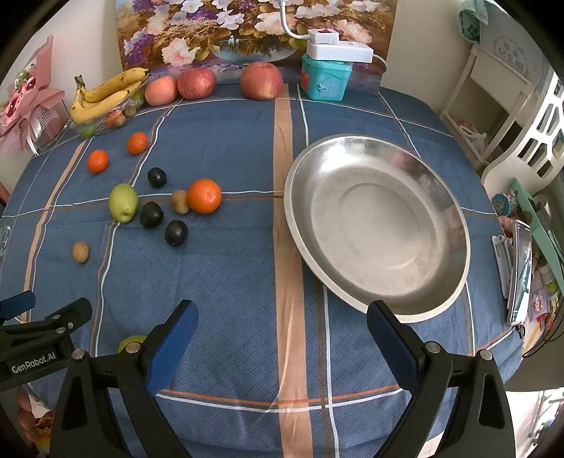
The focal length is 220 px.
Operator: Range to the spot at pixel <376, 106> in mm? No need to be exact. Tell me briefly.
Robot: The camera is separated from the spot at pixel <376, 106> by 350 mm.
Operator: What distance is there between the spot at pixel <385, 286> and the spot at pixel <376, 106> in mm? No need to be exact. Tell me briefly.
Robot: distance from the spot at pixel <385, 286> to the spot at pixel <376, 106> is roughly 370 mm
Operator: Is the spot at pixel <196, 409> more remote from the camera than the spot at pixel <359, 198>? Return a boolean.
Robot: false
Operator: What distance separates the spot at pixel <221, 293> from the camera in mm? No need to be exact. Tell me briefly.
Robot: The range from the camera to the spot at pixel <221, 293> is 186 mm.
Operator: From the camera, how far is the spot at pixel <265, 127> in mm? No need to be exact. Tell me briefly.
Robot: The camera sees the spot at pixel <265, 127> at a depth of 277 mm.
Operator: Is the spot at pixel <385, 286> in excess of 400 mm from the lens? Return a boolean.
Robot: false
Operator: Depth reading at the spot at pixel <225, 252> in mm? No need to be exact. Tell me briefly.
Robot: The spot at pixel <225, 252> is at a depth of 203 mm.
